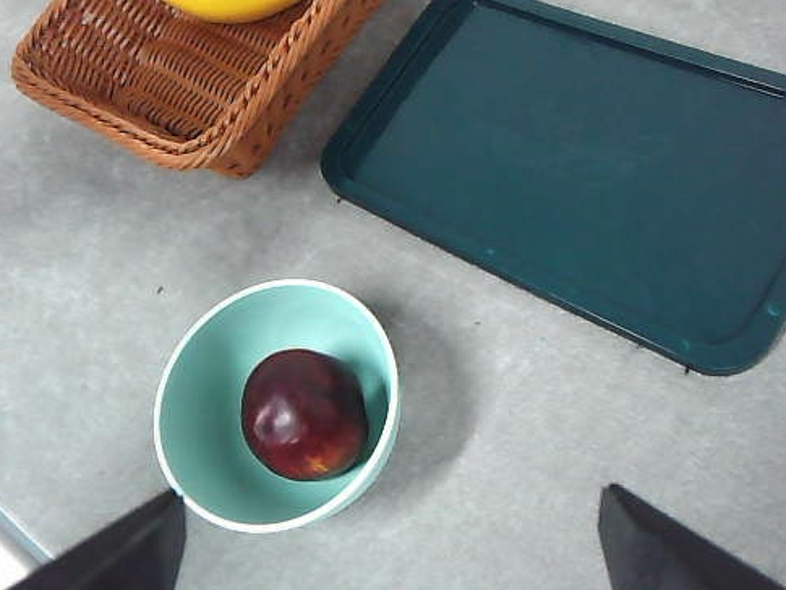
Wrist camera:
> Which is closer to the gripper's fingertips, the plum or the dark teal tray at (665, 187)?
plum
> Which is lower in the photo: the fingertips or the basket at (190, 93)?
the fingertips
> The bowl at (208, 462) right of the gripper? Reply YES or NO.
NO
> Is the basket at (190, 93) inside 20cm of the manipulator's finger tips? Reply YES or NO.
NO
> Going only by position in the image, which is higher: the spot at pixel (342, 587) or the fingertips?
the fingertips
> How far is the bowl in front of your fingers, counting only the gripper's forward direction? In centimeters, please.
20.6
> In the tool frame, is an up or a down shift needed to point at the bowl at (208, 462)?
down
